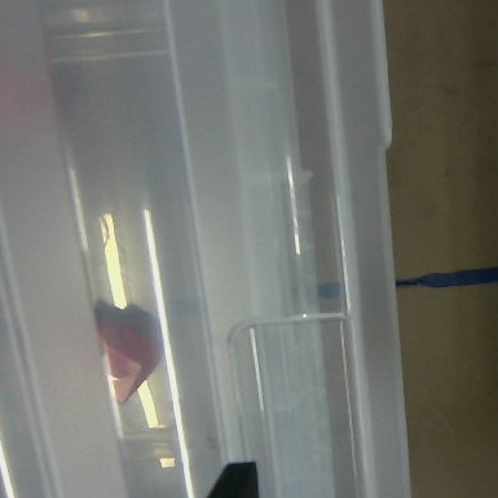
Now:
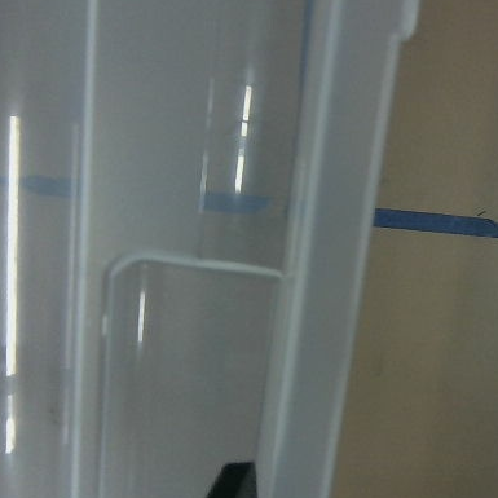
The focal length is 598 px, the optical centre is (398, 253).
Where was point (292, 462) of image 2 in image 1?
out of view
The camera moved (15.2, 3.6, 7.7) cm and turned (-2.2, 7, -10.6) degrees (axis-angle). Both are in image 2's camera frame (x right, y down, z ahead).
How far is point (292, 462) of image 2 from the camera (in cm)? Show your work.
In image 1: out of view, so can't triangulate
Estimated depth ≈ 35.3 cm
